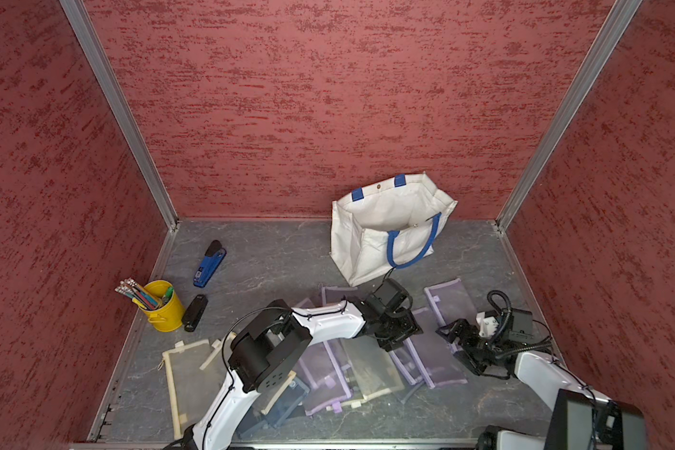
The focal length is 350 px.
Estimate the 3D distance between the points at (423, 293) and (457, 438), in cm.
38.8
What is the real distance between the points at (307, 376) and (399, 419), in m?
0.24
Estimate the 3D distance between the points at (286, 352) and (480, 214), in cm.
99.1
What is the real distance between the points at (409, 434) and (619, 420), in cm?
43.9
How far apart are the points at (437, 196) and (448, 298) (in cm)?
29.6
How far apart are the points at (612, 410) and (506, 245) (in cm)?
85.9
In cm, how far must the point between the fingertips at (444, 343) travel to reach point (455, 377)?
8.9
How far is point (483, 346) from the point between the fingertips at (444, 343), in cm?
13.5
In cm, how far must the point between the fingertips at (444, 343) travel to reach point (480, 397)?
14.8
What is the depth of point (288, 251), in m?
1.15
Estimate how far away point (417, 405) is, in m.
0.84
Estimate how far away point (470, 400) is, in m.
0.85
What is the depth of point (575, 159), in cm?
92.6
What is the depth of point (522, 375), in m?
0.62
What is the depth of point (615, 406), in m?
0.46
